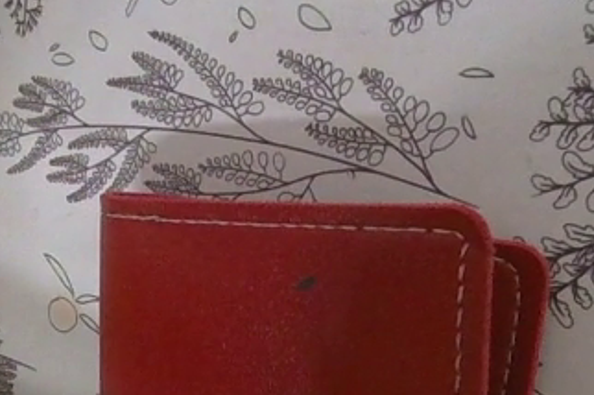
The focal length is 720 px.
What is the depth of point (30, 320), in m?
0.16
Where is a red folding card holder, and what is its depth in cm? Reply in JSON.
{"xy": [327, 355], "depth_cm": 10.1}
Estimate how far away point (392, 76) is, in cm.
11.5
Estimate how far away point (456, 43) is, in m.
0.11
